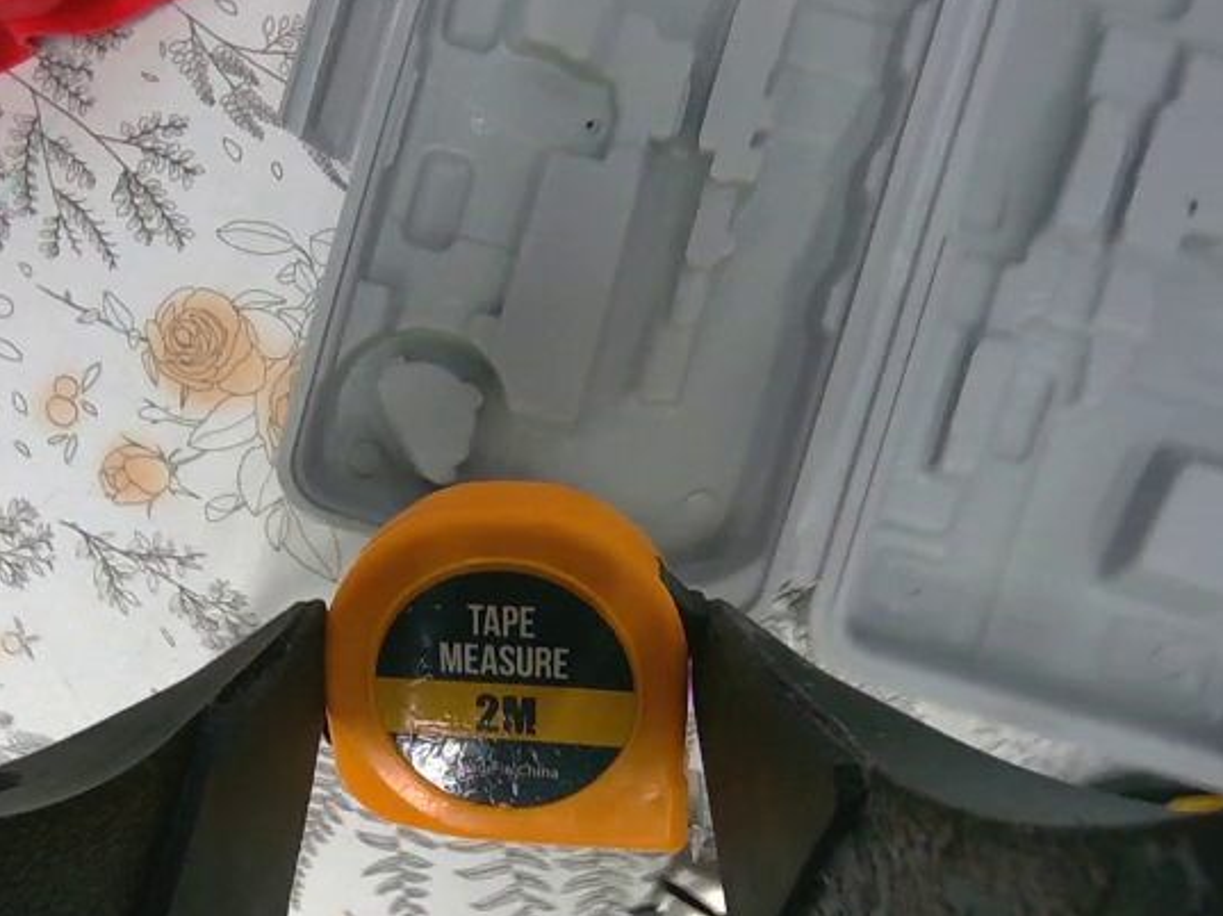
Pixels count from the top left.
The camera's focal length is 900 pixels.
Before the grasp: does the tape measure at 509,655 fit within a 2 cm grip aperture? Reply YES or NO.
NO
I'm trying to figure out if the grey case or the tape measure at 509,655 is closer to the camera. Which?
The tape measure
